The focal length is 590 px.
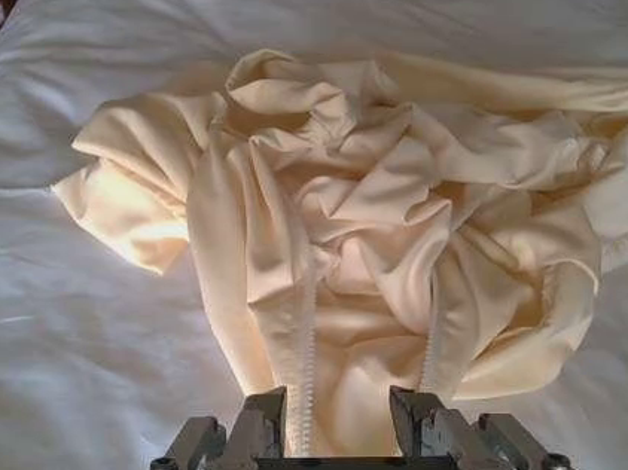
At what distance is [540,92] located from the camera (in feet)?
1.737

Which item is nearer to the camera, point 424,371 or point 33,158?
point 424,371

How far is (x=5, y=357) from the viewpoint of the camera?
12.76 inches

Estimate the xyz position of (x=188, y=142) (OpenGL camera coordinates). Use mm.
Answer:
(-90, 66, -423)

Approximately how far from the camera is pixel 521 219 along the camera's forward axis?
417mm

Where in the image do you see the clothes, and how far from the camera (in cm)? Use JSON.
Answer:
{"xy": [411, 220], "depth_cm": 37.3}

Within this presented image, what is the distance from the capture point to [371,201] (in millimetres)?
377

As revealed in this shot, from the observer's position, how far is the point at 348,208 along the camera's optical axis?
0.376m

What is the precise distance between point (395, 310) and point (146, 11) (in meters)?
0.515

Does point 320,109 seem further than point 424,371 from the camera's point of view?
Yes

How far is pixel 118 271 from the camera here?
39.0 centimetres

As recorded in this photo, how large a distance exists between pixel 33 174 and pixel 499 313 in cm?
35.2

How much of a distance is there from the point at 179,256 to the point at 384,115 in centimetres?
18.7

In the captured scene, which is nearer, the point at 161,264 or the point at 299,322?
the point at 299,322

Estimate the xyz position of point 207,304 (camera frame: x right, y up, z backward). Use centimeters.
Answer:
(-6.3, -4.1, -34.5)

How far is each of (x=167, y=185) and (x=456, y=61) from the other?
0.436 metres

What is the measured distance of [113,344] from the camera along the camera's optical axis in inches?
13.61

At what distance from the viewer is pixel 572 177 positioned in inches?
18.06
